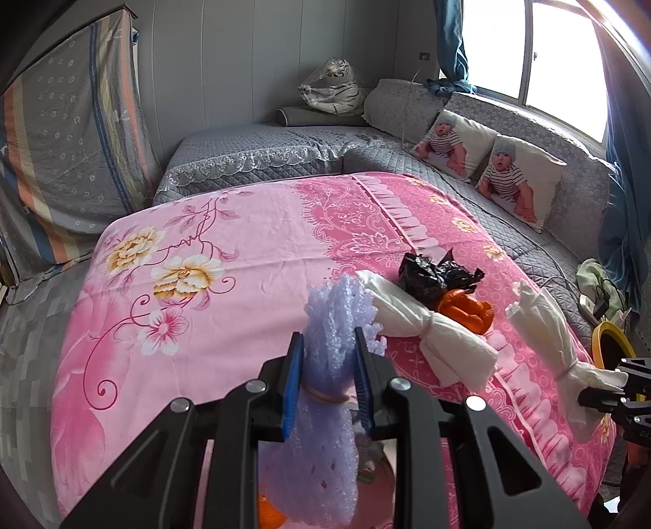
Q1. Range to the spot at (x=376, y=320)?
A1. 0.232 m

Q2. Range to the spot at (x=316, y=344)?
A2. 0.106 m

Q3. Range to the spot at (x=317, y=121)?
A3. 1.642 m

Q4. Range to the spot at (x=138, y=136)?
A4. 1.057 m

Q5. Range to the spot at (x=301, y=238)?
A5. 0.342 m

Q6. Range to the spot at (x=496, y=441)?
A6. 0.048 m

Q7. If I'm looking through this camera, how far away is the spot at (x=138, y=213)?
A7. 0.392 m

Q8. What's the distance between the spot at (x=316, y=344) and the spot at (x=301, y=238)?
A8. 0.252 m

